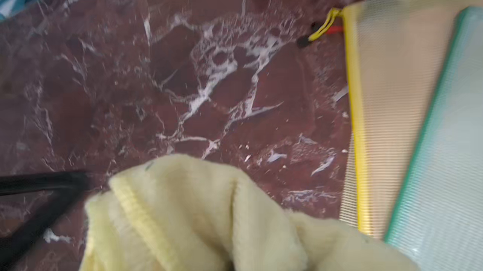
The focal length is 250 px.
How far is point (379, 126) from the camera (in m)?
0.294
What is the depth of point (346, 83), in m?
0.316
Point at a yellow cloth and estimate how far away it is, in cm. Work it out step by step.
Pixel: (183, 216)
Edge pixels: (84, 253), (400, 253)
Apparent size = 400 - 84 = 316 px
Actual size ≈ 10.7 cm
Depth = focal length * actual size / apparent size = 250 * 10.7 / 316 = 8.5 cm
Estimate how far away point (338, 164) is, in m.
0.306
